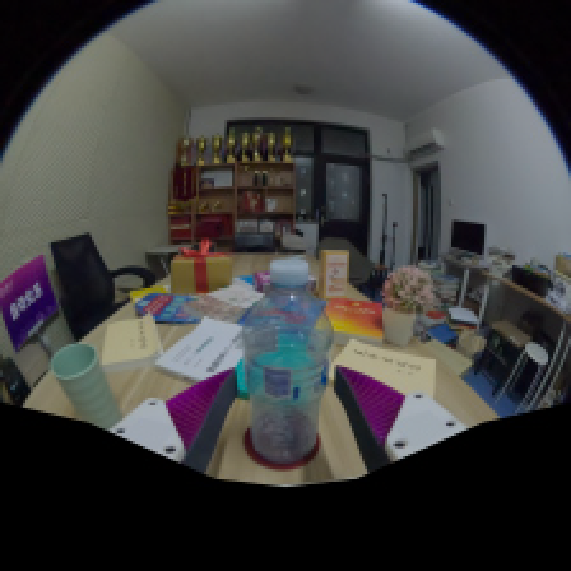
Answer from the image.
[request] Tell me the distance between the camera and the spot at (330,235).
[reply] 3.42 m.
[request] Tell me the distance between the camera and the spot at (138,151).
[reply] 1.72 m.
[request] Tell me the distance between the camera and the spot at (391,363).
[reply] 0.35 m.
[request] Tell me the distance between the camera and the spot at (215,337).
[reply] 0.43 m.
[request] Tell me the distance between the camera and the spot at (281,467).
[reply] 0.18 m.
[request] Tell me the distance between the camera and the spot at (370,179).
[reply] 3.19 m.
[request] camera to the spot at (375,138) distance pls
[reply] 2.96 m, roughly.
[request] what's the real distance the spot at (281,467) to the spot at (330,235)
[reply] Roughly 3.45 m.
